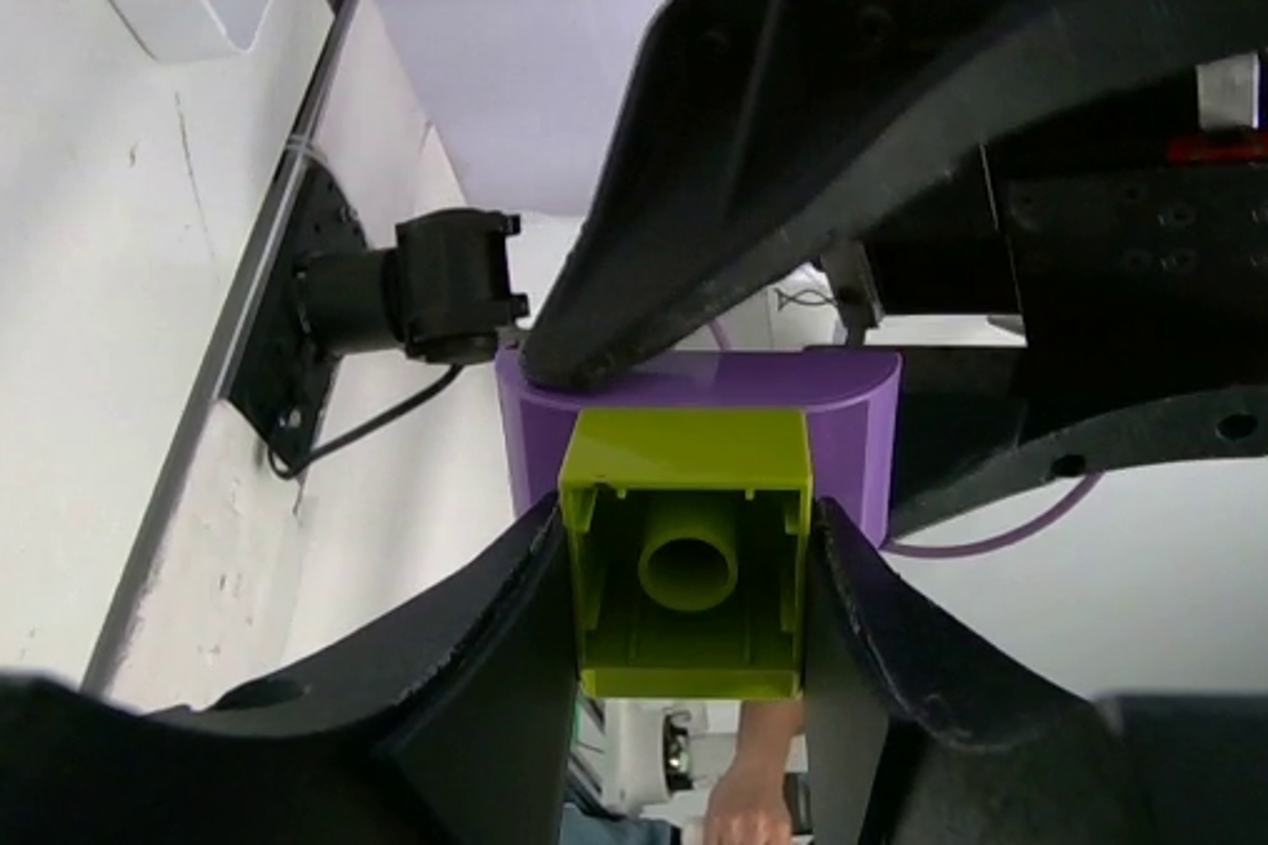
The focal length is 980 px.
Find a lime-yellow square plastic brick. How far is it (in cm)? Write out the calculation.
Location: (689, 503)
Edges: (682, 695), (687, 407)
Apparent span = sqrt((687 - 682)**2 + (695 - 407)**2) = 288 px
Actual span ~ 3.9 cm
Depth = focal length * actual span / apparent span = 980 * 3.9 / 288 = 13.3 cm
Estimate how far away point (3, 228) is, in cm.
38.1
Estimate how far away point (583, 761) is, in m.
1.103
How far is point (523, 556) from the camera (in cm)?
11.2
